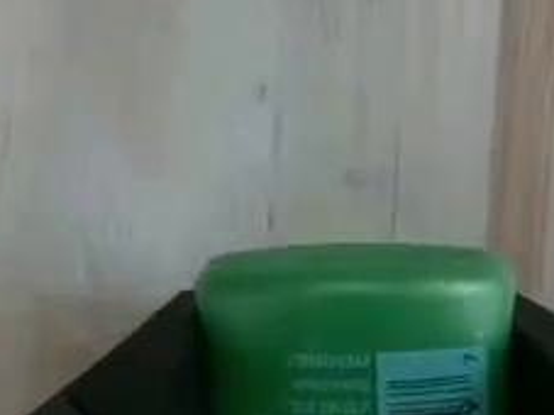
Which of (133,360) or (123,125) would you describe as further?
(123,125)

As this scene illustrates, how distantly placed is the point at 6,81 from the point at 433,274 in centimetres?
7.9

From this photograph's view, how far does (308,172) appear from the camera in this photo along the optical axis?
12.8 cm

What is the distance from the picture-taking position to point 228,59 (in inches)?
5.07

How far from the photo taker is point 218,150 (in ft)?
0.421

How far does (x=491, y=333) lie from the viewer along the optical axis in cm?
8.7

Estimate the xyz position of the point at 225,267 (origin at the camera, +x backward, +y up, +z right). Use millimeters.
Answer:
(-91, -7, -6)

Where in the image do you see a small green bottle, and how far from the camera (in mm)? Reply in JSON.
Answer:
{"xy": [357, 404], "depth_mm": 84}

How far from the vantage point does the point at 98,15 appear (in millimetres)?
129

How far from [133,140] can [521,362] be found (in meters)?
0.069

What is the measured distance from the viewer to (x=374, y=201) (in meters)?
0.128

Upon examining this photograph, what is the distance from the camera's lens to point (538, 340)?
9.0 cm

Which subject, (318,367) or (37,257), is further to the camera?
(37,257)

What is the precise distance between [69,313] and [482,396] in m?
0.069

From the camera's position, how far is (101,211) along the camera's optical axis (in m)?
0.128

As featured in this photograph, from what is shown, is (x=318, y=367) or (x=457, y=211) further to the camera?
(x=457, y=211)

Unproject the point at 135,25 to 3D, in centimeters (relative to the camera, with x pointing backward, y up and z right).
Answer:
(-12.9, 3.0, -2.3)

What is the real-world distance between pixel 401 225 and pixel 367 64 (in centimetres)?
2.7
